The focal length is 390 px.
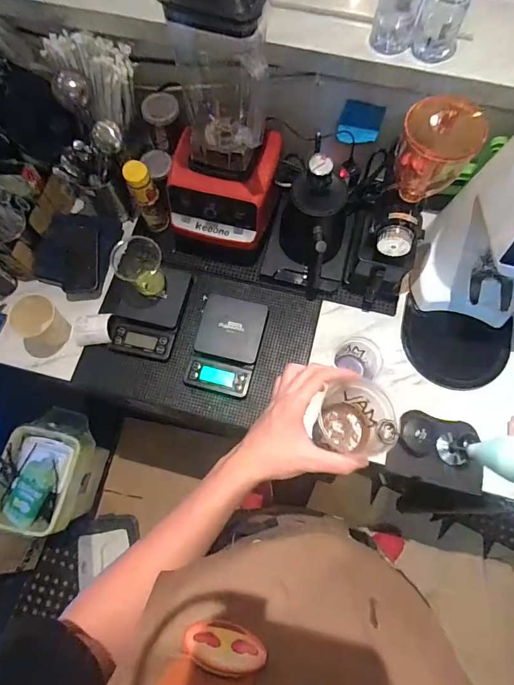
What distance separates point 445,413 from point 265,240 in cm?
49.2

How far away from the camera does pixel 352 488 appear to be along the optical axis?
1.377 metres

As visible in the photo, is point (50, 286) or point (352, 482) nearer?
point (50, 286)

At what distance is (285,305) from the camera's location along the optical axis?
805 mm

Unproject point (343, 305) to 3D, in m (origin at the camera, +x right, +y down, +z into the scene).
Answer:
(0.182, -0.076, 0.807)

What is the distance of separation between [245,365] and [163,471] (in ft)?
2.919

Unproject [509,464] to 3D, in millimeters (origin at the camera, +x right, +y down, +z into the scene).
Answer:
(174, 84, 263)

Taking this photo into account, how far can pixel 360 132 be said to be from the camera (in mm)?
718

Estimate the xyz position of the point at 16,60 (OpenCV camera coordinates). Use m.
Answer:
(-0.437, -0.513, 0.710)

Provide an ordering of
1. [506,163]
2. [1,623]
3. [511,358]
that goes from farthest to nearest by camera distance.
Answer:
1. [1,623]
2. [511,358]
3. [506,163]

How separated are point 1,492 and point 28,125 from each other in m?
0.972

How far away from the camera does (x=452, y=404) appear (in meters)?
0.733

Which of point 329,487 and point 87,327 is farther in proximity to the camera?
point 329,487

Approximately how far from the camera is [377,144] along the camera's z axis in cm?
72.7

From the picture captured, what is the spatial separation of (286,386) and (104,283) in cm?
52.7

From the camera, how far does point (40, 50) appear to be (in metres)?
0.695

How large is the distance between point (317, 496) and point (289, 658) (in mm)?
1165

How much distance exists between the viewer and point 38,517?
3.619 feet

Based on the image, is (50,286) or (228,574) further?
(50,286)

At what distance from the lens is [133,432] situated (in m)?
1.446

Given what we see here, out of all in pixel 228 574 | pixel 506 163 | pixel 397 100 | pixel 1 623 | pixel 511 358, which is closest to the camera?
pixel 228 574

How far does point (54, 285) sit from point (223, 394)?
39.9 centimetres

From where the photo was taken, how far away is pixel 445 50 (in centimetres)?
59.4
